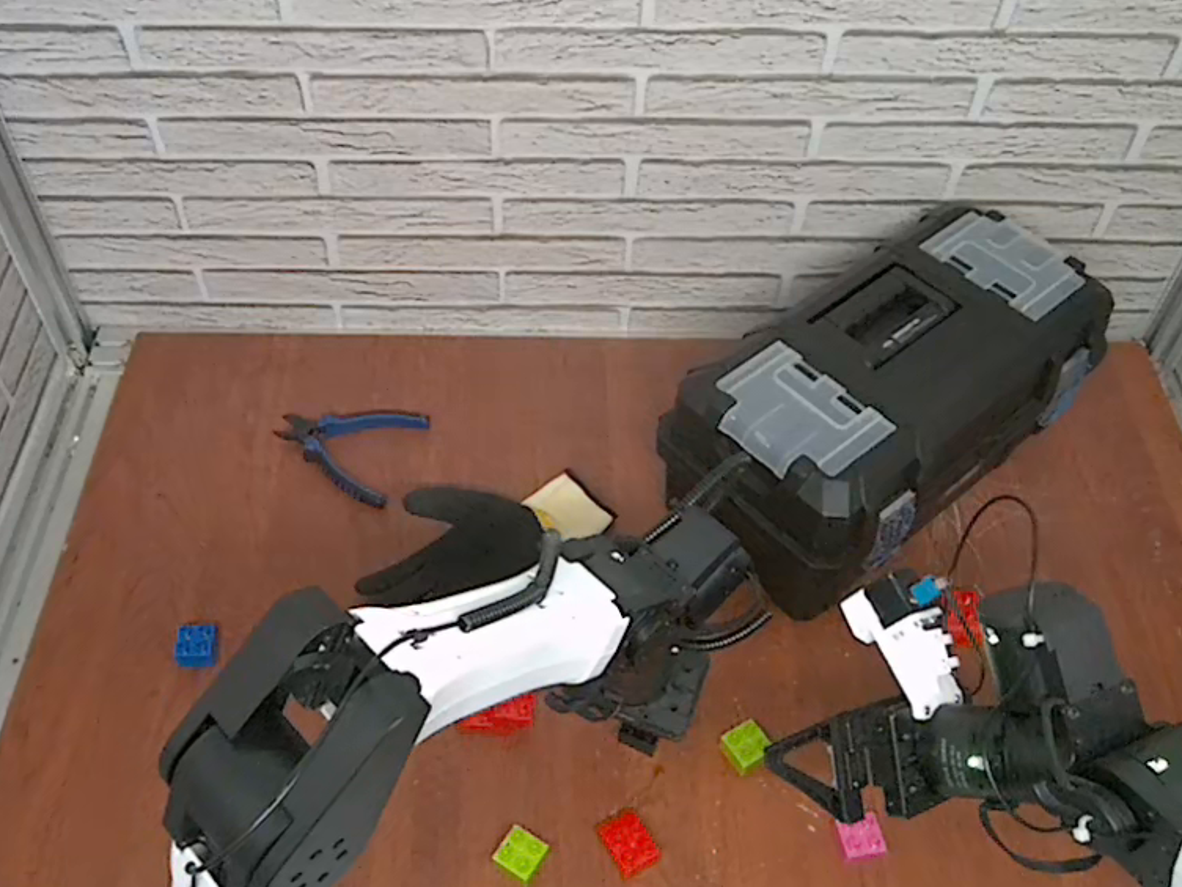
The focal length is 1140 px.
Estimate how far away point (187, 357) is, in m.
1.219
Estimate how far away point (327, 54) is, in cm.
101.6
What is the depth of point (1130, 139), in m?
1.087
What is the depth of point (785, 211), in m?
1.150
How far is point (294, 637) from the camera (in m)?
0.538
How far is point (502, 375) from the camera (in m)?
1.201
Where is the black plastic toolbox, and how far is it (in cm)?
(943, 338), 99.8 cm
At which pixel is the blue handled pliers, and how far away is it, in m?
(313, 436), 1.125 m
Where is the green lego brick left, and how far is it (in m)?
(519, 853), 0.868 m
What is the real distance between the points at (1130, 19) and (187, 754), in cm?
96.5
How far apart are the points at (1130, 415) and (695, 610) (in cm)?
67.0
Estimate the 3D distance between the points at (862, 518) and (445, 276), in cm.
53.8
